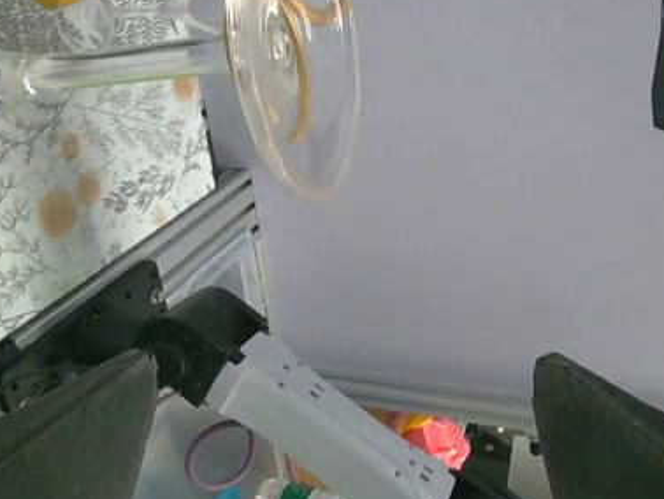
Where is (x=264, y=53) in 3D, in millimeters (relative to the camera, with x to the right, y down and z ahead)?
(-14, -42, 148)

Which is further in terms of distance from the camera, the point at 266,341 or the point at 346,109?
the point at 266,341

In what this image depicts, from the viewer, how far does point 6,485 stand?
0.086 metres

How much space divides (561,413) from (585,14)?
1.914 feet

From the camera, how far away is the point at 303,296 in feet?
2.916

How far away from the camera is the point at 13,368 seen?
1.672 ft

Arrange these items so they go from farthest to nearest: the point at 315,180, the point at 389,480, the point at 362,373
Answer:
1. the point at 362,373
2. the point at 389,480
3. the point at 315,180

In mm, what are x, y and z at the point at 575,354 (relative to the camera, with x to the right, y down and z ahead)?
(280, 120, 772)

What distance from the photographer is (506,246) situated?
75.0 centimetres

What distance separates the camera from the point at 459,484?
0.526m

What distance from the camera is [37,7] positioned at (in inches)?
20.78

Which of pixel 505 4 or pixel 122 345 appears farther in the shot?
pixel 505 4

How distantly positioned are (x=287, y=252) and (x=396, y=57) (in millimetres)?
285

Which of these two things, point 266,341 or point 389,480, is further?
point 266,341

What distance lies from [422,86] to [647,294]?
1.059 feet

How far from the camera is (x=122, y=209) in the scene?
63.0 cm

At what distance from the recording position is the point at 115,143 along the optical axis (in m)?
0.615

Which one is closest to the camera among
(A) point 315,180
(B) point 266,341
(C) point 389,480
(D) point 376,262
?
(A) point 315,180

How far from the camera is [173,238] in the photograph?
0.704 metres

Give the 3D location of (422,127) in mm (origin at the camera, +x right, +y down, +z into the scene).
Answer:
(97, -129, 730)

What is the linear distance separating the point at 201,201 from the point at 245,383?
29.8 cm

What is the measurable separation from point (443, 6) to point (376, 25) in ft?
0.235

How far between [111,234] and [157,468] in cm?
24.8
